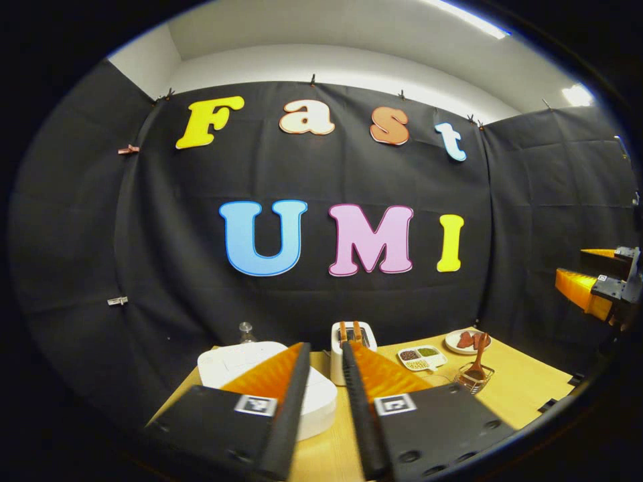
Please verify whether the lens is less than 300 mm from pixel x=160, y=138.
No
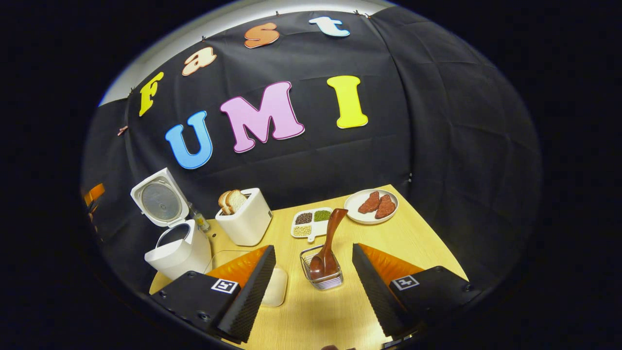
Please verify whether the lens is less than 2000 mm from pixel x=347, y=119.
Yes
